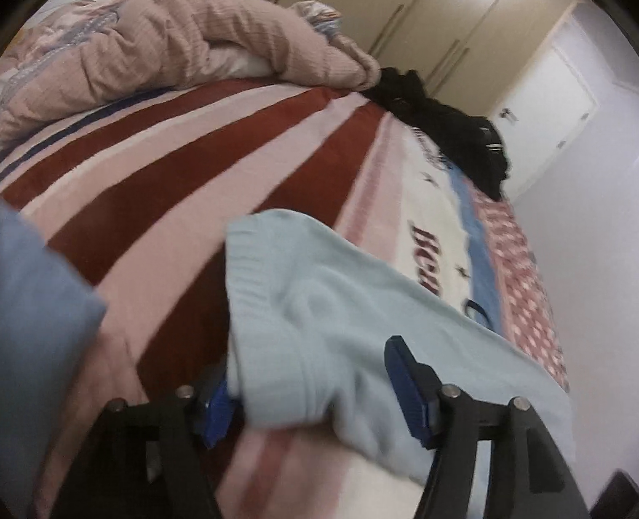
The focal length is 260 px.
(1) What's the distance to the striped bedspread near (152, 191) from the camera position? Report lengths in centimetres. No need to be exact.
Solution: 20
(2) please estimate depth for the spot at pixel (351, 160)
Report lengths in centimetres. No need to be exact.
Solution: 38
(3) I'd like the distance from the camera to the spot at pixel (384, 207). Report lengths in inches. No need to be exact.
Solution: 13
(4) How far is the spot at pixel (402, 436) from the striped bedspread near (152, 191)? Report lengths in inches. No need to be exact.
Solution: 11
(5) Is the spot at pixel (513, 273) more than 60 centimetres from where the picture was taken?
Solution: no
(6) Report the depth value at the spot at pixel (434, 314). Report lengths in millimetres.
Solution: 228
